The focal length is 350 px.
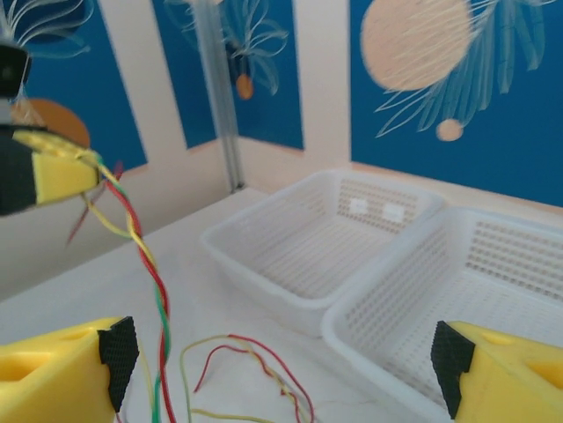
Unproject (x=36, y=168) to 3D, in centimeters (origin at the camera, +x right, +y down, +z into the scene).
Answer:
(-16.4, -2.9, 23.1)

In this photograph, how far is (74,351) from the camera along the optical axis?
0.071 meters

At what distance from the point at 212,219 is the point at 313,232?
253 mm

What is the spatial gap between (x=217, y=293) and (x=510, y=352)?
0.547 meters

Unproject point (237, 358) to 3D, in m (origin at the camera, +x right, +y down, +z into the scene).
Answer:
(-0.057, 0.197, 0.464)

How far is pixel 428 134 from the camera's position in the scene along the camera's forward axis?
1.854ft

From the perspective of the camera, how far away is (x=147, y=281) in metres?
0.634

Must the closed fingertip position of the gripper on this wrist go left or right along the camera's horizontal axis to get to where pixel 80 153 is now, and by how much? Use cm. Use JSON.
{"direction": "left", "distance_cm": 15.3}

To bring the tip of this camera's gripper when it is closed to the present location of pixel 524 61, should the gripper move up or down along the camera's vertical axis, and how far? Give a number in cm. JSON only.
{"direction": "up", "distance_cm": 22.5}

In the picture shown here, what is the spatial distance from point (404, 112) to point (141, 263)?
56.4 centimetres

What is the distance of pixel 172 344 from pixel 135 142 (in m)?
0.492

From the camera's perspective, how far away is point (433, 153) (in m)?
0.572

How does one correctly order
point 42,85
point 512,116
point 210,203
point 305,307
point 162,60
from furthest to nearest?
point 210,203, point 162,60, point 42,85, point 512,116, point 305,307

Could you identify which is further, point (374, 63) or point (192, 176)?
point (192, 176)

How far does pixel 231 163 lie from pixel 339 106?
413 mm

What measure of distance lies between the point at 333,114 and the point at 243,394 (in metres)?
0.517

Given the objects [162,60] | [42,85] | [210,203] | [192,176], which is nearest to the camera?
[42,85]

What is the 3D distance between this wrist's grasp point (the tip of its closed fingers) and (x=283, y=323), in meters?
0.437

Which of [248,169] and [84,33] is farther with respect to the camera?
[248,169]

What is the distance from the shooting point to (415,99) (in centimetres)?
55.7

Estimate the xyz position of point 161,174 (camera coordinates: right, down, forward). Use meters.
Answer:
(-0.296, -0.091, 0.862)

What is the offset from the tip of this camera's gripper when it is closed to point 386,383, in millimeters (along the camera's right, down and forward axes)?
(92, 117, 207)

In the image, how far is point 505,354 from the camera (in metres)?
0.071

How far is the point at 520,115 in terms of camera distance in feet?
1.518

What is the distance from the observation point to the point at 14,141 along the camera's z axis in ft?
0.761

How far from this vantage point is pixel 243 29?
2.536ft

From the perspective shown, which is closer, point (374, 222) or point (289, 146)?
point (374, 222)
